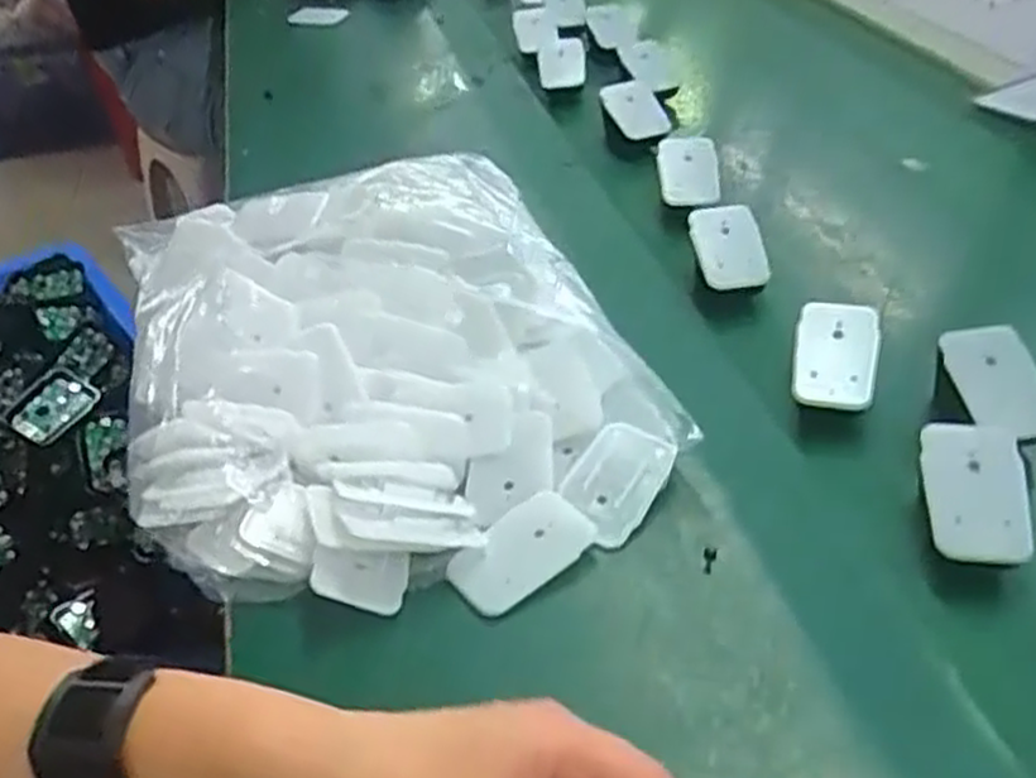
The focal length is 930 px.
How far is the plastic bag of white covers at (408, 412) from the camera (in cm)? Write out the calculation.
Edges: (128, 427), (698, 427)
Actual size ~ 33.3 cm
Apparent size = 698 - 128 = 570 px
Depth = focal length * actual size / apparent size = 930 * 33.3 / 570 = 54.3 cm
